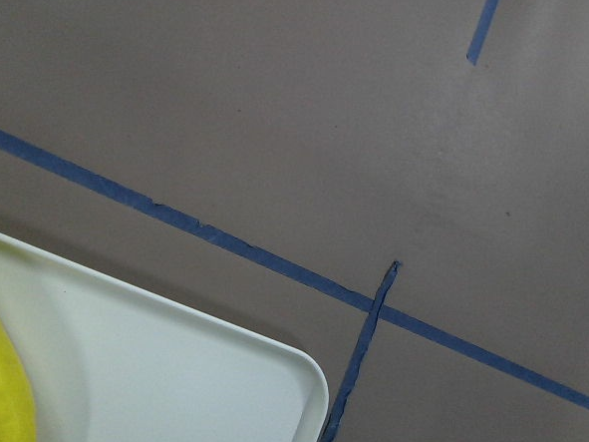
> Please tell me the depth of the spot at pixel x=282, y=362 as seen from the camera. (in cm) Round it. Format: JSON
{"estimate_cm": 30}
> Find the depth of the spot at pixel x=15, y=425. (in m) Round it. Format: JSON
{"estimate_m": 0.23}
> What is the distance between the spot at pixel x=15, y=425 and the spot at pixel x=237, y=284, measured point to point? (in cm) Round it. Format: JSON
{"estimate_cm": 14}
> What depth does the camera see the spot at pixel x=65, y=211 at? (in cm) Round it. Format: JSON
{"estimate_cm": 27}
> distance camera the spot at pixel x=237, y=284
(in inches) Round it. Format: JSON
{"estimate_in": 12}
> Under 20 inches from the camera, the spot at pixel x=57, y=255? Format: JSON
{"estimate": true}
